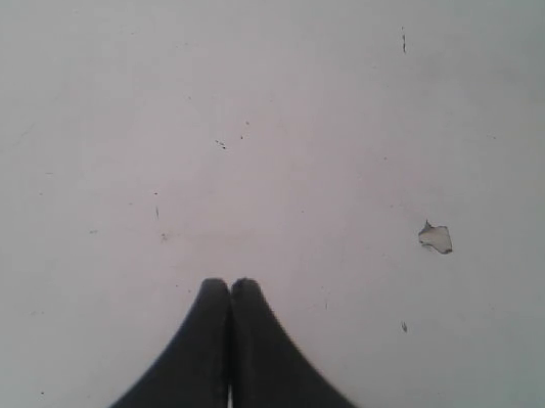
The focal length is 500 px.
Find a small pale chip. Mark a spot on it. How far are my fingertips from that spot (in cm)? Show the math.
Where the fingertips would meet: at (231, 315), depth ≈ 12.0 cm
Small pale chip: at (435, 237), depth ≈ 30.8 cm
Forward = object depth - fingertip depth = 30.8 - 12.0 = 18.8 cm
Right of the fingertips ≈ 12.6 cm
Down from the fingertips ≈ 0.2 cm
Distance = √(forward² + right² + down²) = √(18.8² + 12.6² + 0.2²) = 22.6 cm
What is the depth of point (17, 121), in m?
0.30
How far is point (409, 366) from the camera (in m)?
0.25
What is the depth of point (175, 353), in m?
0.08
